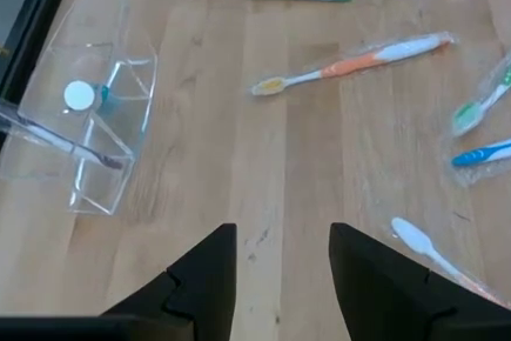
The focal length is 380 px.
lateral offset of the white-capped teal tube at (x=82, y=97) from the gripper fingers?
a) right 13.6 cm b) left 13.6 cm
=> b) left 13.6 cm
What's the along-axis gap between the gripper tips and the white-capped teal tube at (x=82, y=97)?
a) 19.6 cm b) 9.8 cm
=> a) 19.6 cm
